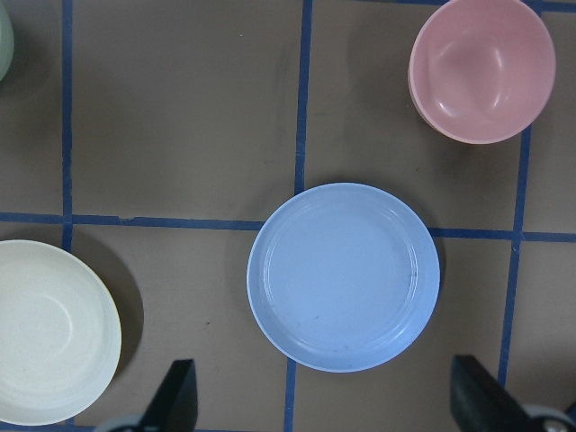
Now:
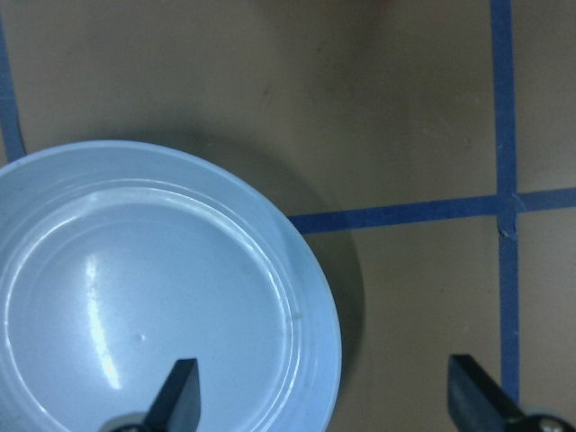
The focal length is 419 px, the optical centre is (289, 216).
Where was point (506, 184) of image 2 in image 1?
[516, 227]
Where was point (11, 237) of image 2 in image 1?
[296, 218]
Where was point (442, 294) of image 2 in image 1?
[480, 274]
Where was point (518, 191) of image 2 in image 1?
[521, 231]
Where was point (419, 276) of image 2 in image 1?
[471, 264]
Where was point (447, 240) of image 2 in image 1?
[486, 249]
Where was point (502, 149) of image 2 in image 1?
[516, 211]
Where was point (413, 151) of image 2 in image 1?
[477, 206]
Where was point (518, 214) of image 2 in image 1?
[520, 241]
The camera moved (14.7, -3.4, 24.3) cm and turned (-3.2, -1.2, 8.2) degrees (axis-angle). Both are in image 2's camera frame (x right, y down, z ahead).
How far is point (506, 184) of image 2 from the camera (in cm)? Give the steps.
Same point in image 1: (516, 227)
Lens distortion: small
Without the rotation = (516, 227) rotated by (3.2, 1.2, -8.2) degrees = (526, 170)
Parallax in x = 526 − 506 = 20 px
Pixels from centre = 526 − 289 = 237 px
Depth = (focal length × move right − pixels from centre × move ahead) / parallax = (419 × 14.7 − 237 × 24.3) / 20 = (6159.3 − 5759.1) / 20 = 400.2 / 20 = 20.0 cm
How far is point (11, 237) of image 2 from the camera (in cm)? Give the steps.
Same point in image 1: (296, 218)
Lens distortion: small
Without the rotation = (296, 218) rotated by (3.2, 1.2, -8.2) degrees = (303, 193)
Parallax in x = 303 − 11 = 292 px
Pixels from centre = 303 − 289 = 14 px
Depth = (focal length × move right − pixels from centre × move ahead) / parallax = (419 × 14.7 − 14 × 24.3) / 292 = (6159.3 − 340.2) / 292 = 5819.1 / 292 = 19.9 cm
